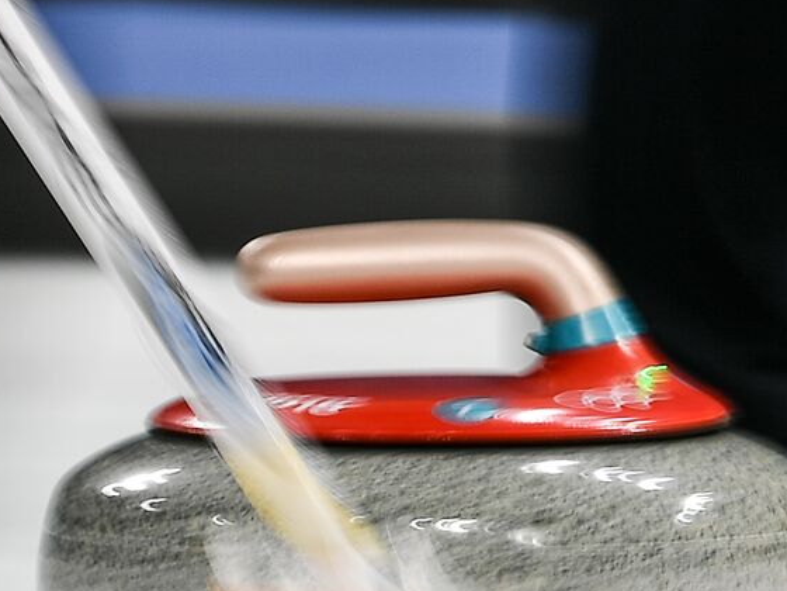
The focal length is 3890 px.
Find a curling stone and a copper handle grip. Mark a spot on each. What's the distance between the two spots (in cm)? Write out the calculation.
Curling stone: pixel (478, 529), depth ≈ 135.6 cm
Copper handle grip: pixel (429, 263), depth ≈ 139.6 cm
Gap in the image plane ≈ 9.7 cm
Depth gap = 139.6 - 135.6 = 4.0 cm
Total distance = sqrt(gap in the image plane^2 + depth gap^2) = sqrt(9.7^2 + 4.0^2) = 10.5 cm
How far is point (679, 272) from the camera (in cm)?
170.8
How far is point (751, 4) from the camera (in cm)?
169.3
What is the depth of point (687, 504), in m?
1.39
